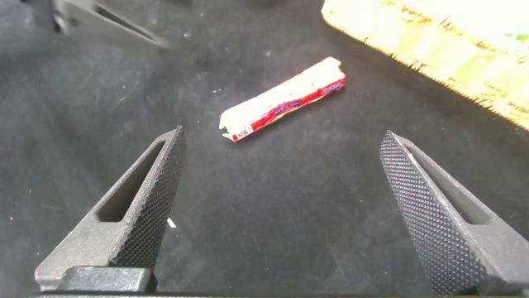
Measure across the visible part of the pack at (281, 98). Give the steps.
Actual size: about 2.9 cm
Edge pixels: (275, 86), (288, 112)
Size in pixels = sqrt((288 - 275)^2 + (112 - 86)^2) = 29 px
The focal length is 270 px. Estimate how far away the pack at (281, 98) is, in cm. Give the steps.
Distance = focal length * actual size / size in pixels = 270 * 2.9 / 29 = 27.0 cm
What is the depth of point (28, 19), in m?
0.422
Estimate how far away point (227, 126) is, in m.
0.272
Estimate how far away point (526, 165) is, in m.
0.219
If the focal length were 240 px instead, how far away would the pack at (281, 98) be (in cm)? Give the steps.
Distance = focal length * actual size / size in pixels = 240 * 2.9 / 29 = 24.0 cm
